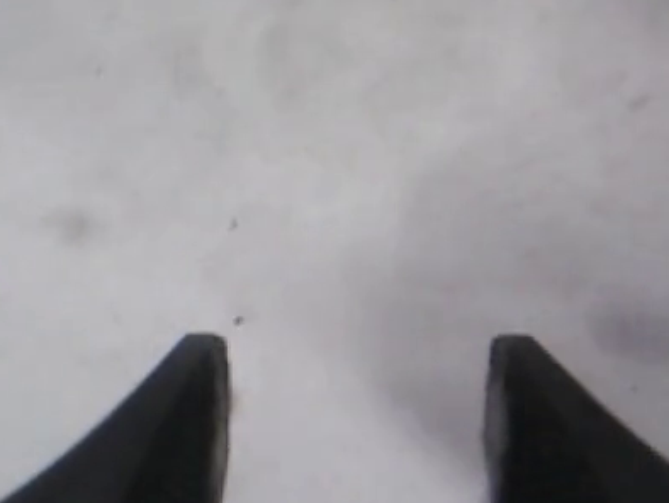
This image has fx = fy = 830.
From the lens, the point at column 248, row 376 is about 17.1 cm away.
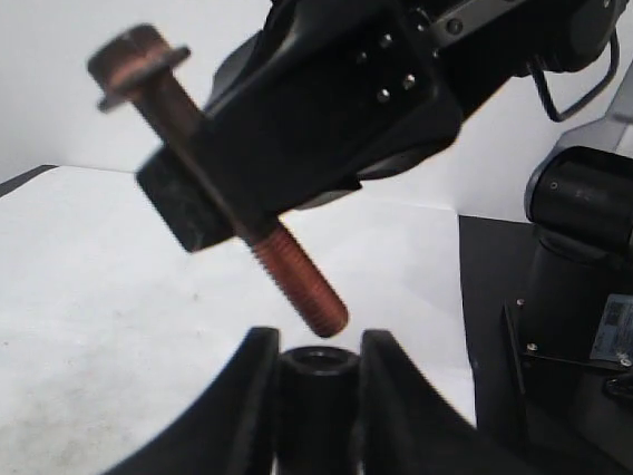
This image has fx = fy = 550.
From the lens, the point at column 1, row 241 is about 60.4 cm away.
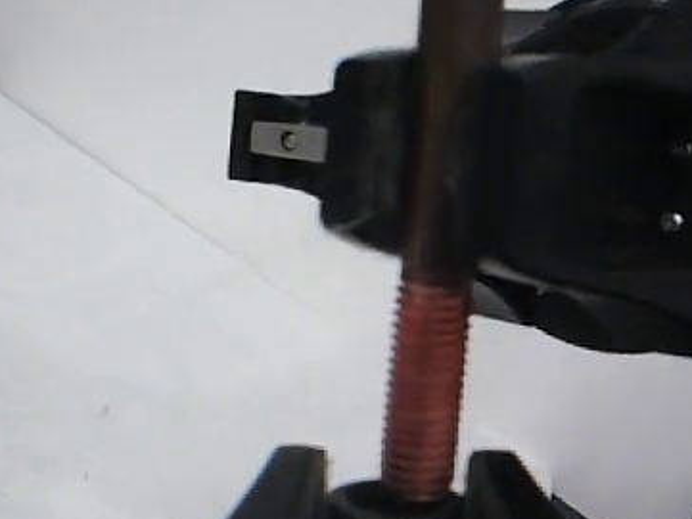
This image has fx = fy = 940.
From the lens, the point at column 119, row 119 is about 79.1 cm away.
